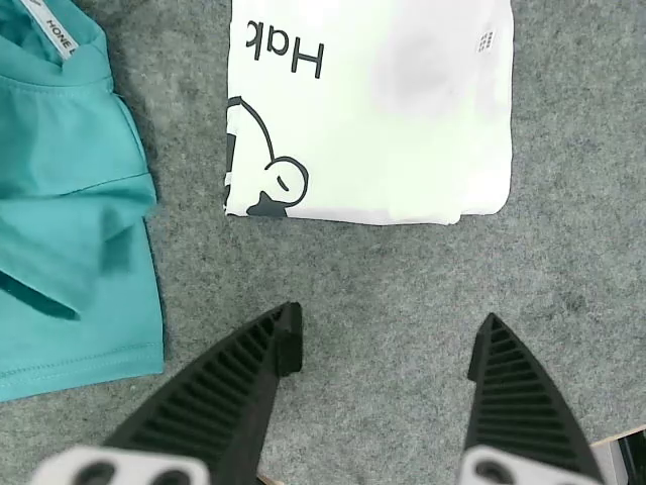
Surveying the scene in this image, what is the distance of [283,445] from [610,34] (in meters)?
0.33

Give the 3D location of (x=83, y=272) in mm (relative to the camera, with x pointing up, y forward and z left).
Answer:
(-16, 253, 138)

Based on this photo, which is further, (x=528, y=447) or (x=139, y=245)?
(x=139, y=245)

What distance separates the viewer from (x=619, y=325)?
1.015 feet

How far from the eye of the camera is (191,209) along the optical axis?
0.858ft

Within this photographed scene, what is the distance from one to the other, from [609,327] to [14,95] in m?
0.38

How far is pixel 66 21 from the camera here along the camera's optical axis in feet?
0.75

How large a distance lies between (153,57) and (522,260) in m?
0.25

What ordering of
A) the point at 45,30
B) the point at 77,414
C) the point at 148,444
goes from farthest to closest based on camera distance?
1. the point at 77,414
2. the point at 45,30
3. the point at 148,444

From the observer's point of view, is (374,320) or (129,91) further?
(374,320)

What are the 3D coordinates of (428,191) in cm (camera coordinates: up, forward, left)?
(2.9, 25.5, -5.4)

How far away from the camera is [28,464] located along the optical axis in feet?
0.87

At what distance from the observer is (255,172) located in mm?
246

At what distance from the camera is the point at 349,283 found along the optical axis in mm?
280

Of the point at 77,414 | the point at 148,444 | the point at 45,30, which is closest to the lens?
the point at 148,444

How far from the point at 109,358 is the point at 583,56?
0.34 meters

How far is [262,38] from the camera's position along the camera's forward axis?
0.786 ft

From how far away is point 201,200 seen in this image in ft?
0.86

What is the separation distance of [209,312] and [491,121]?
196 mm

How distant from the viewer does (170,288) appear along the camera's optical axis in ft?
0.87

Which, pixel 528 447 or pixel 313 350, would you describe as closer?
pixel 528 447

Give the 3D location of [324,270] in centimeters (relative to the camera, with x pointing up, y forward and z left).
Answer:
(-1.7, 27.7, 0.5)

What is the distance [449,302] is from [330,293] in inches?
3.04
